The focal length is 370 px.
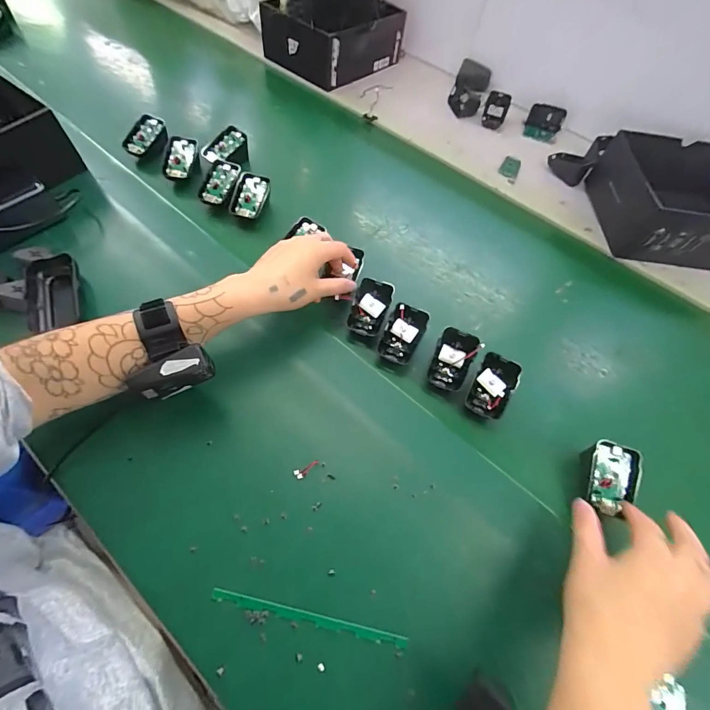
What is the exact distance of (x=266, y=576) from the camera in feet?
1.045

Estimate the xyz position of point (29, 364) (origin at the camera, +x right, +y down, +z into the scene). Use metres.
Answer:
(-0.269, 0.008, 0.301)

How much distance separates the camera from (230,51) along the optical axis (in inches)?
33.11

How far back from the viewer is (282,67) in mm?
766

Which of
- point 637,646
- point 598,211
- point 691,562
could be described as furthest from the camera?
point 598,211

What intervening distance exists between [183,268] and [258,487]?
326mm

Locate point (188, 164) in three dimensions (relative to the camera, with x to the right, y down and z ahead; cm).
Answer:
(-25.2, -28.9, 55.5)

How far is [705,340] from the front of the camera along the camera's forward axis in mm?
567

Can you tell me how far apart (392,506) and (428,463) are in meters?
0.056

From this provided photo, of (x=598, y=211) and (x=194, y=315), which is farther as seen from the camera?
(x=598, y=211)

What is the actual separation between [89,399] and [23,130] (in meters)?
0.413

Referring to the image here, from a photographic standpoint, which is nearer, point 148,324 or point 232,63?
point 148,324

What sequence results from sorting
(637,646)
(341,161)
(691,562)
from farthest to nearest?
(341,161) → (691,562) → (637,646)

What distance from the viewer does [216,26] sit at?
89.5 cm

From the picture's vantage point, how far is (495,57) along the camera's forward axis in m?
0.851

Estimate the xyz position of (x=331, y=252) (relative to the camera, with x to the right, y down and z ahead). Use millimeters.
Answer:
(-27, -114, 410)

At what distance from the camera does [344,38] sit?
2.207 ft

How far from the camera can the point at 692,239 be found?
0.511m

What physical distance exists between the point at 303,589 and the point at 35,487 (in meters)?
0.396

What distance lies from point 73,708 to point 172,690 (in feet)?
0.250

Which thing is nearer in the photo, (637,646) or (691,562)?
(637,646)

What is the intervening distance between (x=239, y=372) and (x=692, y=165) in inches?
31.03

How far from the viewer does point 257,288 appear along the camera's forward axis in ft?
1.170
